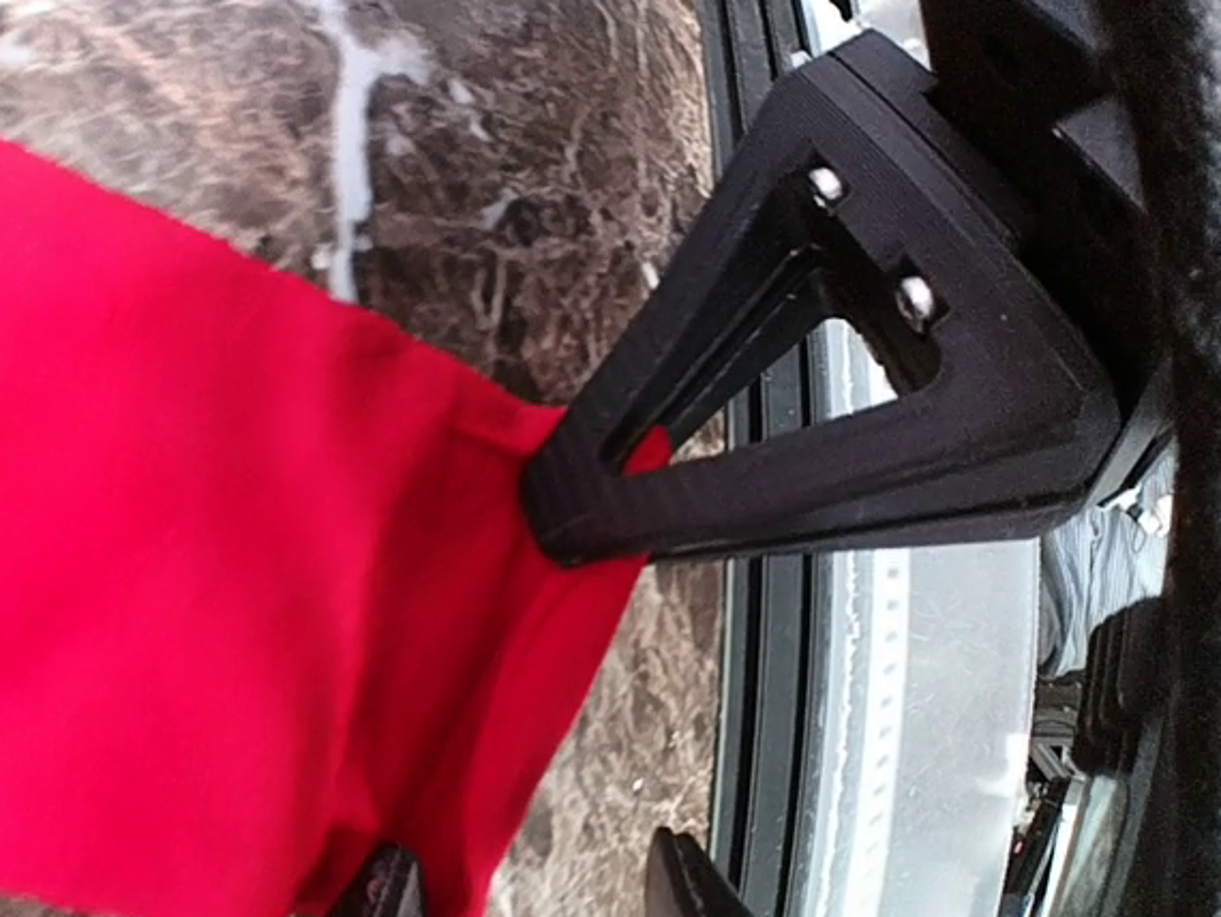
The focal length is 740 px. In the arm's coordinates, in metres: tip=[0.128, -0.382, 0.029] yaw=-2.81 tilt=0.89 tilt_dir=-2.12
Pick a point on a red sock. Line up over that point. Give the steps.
Red sock: at (215, 622)
Where the gripper would land: (475, 840)
Gap right in the picture ≈ -0.037 m
Gap up in the picture ≈ 0.035 m
Picture right, in the arm's axes = (cos(yaw), sin(yaw)) = (cos(-2.81), sin(-2.81)) = (-0.946, -0.326)
Picture up, in the arm's axes = (-sin(yaw), cos(yaw)) = (0.326, -0.946)
Move = gap right * picture right + gap up * picture up = -0.037 * (-0.946, -0.326) + 0.035 * (0.326, -0.946) = (0.046, -0.021) m
New position = tip + move = (0.128, -0.382) + (0.046, -0.021) = (0.174, -0.403) m
Length of the move = sqrt(0.046^2 + (-0.021)^2) = 0.051 m
Already lined up (within 0.02 m)? 0.051 >= 0.02, so no
